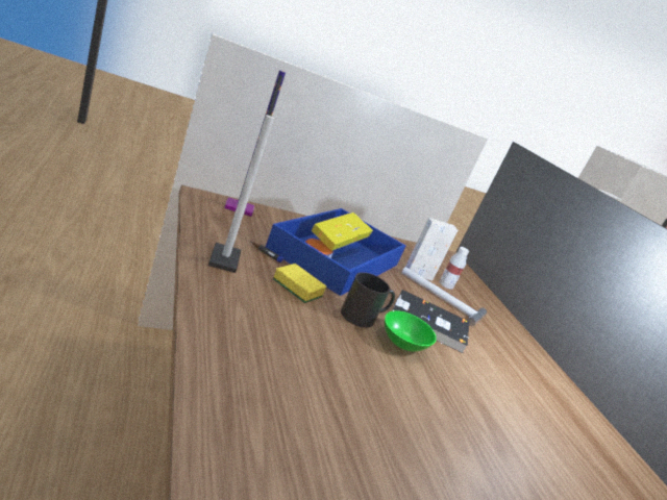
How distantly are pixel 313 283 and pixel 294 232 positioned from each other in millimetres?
282

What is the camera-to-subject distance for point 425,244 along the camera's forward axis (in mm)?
1548

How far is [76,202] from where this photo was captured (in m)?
2.64

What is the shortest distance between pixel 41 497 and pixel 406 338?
3.249 feet

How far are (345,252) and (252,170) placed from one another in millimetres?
497

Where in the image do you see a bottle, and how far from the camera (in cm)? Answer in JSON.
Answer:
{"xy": [453, 269], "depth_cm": 158.2}

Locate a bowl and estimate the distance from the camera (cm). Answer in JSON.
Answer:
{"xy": [409, 331], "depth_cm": 124.7}

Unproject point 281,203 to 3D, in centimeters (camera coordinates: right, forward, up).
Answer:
(-18.9, 186.8, 17.1)

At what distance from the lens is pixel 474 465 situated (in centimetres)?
91.5

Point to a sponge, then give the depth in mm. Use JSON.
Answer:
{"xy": [299, 282], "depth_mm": 1223}

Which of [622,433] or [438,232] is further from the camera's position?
[438,232]

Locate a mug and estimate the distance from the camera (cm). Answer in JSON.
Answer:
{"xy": [365, 300], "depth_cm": 117.6}

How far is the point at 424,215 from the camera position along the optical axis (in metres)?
2.04

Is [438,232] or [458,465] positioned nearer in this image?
[458,465]

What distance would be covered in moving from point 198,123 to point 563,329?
4.268 feet

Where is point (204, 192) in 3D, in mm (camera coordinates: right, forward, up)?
(-398, 1590, 180)

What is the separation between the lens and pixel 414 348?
1.15 m

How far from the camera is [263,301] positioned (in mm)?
1156

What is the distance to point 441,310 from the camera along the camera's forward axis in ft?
4.53

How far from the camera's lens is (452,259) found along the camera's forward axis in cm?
158.2

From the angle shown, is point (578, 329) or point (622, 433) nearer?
point (622, 433)
